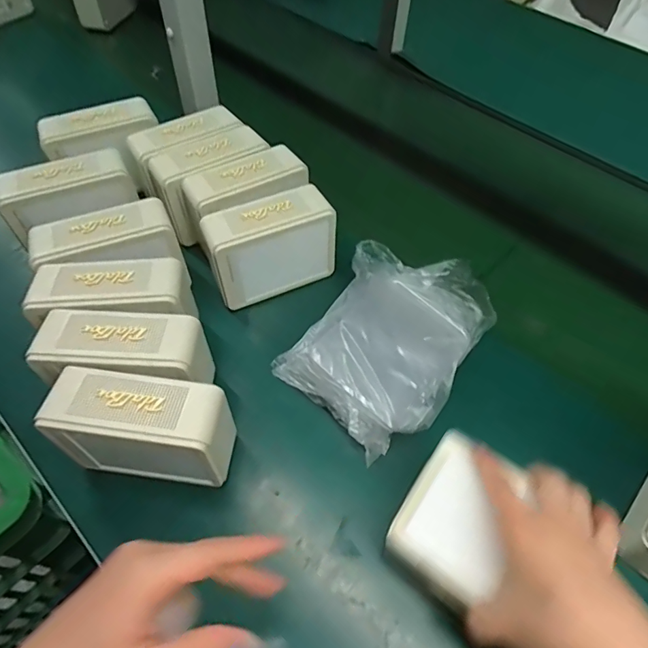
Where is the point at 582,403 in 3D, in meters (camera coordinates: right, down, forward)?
(0.333, 0.102, 0.594)

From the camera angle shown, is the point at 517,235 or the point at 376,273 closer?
the point at 376,273

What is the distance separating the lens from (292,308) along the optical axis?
55.3cm

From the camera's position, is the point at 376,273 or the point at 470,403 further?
the point at 470,403

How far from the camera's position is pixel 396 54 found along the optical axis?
867 mm

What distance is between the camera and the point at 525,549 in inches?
11.55

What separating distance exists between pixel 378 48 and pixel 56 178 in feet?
2.078

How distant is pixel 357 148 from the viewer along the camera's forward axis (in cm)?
70.5

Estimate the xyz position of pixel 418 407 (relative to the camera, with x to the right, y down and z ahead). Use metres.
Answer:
(0.088, 0.077, 0.425)

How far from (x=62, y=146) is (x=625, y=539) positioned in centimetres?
70.4

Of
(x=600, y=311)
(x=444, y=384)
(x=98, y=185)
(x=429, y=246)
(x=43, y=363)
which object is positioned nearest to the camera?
(x=43, y=363)

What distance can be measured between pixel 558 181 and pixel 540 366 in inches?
15.87

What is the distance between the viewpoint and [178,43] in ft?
1.790

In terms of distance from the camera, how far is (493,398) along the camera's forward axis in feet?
2.052

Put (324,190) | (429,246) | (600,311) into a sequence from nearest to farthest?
(600,311) → (324,190) → (429,246)

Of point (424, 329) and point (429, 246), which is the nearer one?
point (424, 329)

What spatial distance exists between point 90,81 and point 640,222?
3.620 feet

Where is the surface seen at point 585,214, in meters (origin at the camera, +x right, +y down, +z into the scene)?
(0.470, -0.197, 0.830)

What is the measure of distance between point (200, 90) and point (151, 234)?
24.8 cm

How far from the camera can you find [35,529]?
413 millimetres

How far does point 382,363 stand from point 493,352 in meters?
0.264

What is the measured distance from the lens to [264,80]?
644 millimetres

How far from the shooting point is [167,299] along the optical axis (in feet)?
1.392
